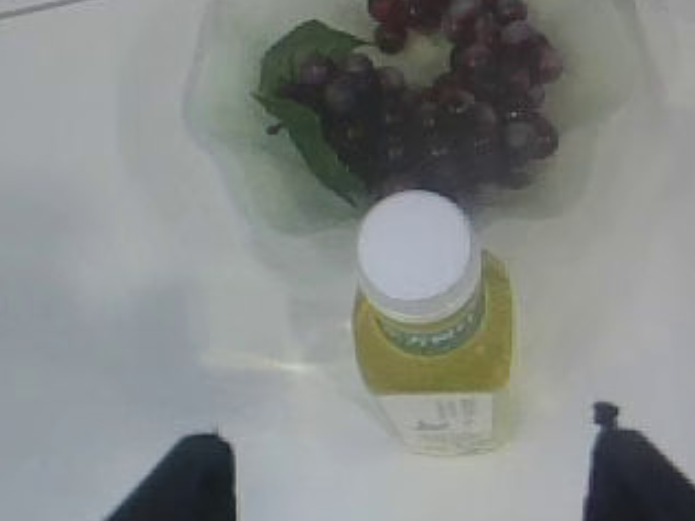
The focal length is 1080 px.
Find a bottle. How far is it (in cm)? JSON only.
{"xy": [433, 316], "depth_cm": 35.0}
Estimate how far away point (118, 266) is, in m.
0.581
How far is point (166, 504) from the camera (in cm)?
9.9
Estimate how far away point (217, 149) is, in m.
0.602
